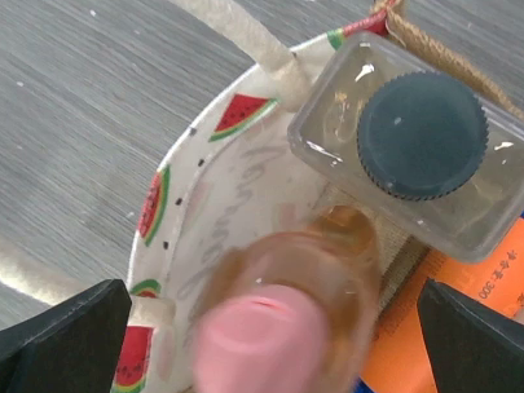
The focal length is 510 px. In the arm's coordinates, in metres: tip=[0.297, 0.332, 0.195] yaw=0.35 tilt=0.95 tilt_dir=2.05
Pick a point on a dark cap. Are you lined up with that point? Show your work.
Dark cap: at (421, 136)
Where the gripper would land if lowered vertically: (271, 292)
Error right in the image ≈ 0.042 m
Error up in the image ≈ 0.042 m
Image right, in the arm's axes = (cos(yaw), sin(yaw)) = (cos(0.35), sin(0.35)) = (0.939, 0.343)
Image up, in the arm's axes = (-sin(yaw), cos(yaw)) = (-0.343, 0.939)
Move = error right × image right + error up × image up = 0.042 × (0.939, 0.343) + 0.042 × (-0.343, 0.939) = (0.025, 0.054) m
Goal = tip + move = (0.297, 0.332) + (0.025, 0.054) = (0.322, 0.386) m
Distance to move = √(0.025² + 0.054²) = 0.060 m
Lined up (within 0.02 m)? 0.060 ≥ 0.02, so no
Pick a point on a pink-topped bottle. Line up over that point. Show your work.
Pink-topped bottle: at (267, 349)
Where the gripper would land if lowered vertically: (271, 292)
Error right in the image ≈ 0.004 m
Error up in the image ≈ -0.011 m
Image right, in the arm's axes = (cos(yaw), sin(yaw)) = (cos(0.35), sin(0.35)) = (0.939, 0.343)
Image up, in the arm's axes = (-sin(yaw), cos(yaw)) = (-0.343, 0.939)
Move = error right × image right + error up × image up = 0.004 × (0.939, 0.343) + (-0.011) × (-0.343, 0.939) = (0.008, -0.009) m
Goal = tip + move = (0.297, 0.332) + (0.008, -0.009) = (0.305, 0.323) m
Distance to move = √(0.008² + (-0.009)²) = 0.012 m
Lined up to begin with (within 0.02 m)? 0.012 < 0.02, so yes
